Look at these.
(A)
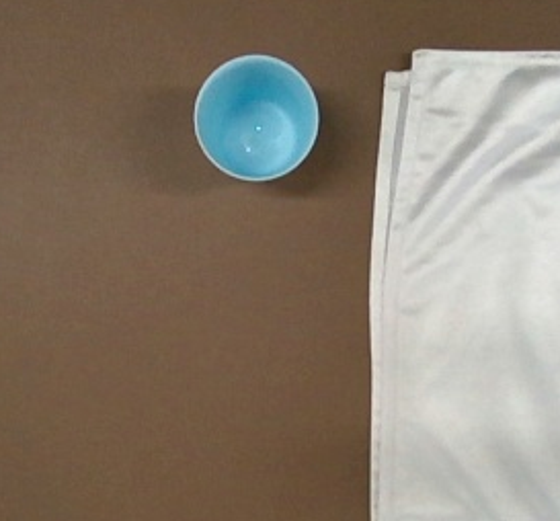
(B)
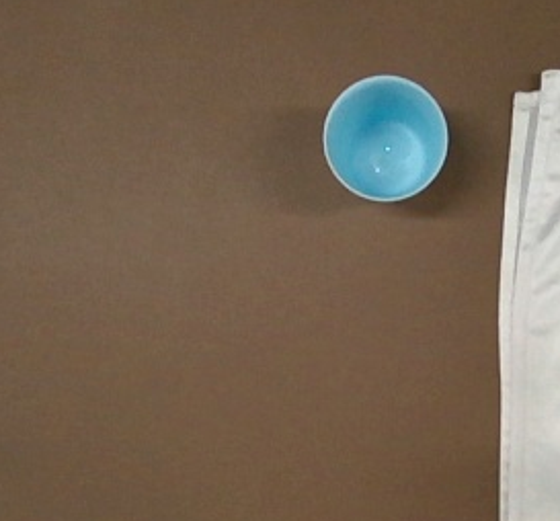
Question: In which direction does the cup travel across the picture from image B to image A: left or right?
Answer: left

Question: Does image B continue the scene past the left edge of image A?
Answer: yes

